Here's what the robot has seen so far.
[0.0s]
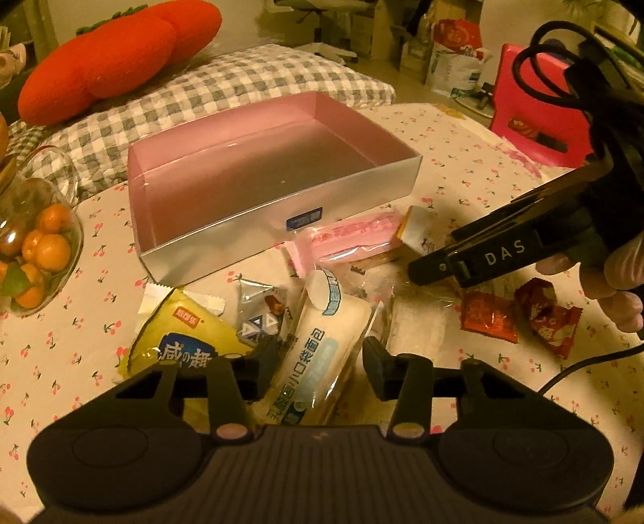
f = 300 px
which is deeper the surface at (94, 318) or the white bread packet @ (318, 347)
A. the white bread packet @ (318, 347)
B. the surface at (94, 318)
B
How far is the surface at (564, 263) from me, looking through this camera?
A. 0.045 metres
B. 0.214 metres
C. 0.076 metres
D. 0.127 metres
D
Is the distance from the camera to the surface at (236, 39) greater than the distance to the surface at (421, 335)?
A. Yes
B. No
A
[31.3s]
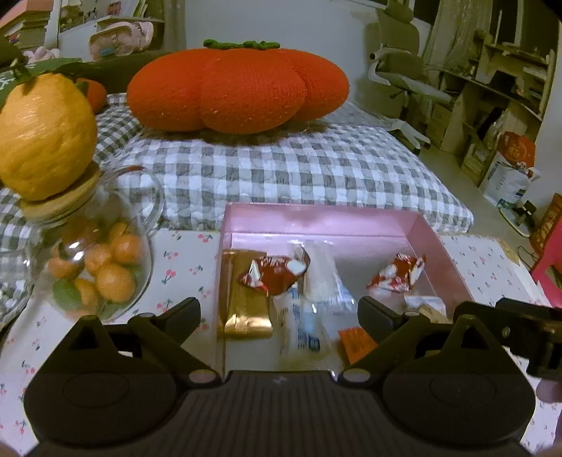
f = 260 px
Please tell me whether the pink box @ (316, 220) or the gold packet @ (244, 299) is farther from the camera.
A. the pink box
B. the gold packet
A
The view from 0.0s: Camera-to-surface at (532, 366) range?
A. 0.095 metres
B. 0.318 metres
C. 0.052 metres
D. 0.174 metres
D
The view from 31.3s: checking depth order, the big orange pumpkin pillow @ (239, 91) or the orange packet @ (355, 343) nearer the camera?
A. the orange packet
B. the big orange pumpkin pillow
A
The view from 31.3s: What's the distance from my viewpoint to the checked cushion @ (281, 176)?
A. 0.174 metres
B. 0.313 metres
B
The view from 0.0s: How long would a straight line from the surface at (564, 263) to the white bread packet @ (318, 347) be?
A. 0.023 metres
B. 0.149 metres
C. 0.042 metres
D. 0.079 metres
B
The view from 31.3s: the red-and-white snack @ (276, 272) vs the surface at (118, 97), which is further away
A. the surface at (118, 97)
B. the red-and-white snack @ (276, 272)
A
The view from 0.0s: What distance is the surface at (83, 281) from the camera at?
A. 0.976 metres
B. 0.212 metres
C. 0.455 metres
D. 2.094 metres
B
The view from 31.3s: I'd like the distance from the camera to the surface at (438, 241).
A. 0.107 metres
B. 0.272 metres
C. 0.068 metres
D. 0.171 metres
B
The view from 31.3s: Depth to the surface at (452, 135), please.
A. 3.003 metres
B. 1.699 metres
B
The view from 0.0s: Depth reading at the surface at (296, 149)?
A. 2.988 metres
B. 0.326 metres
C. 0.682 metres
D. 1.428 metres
B
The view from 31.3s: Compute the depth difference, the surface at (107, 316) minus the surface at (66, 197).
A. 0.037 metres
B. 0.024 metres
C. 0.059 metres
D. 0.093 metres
C
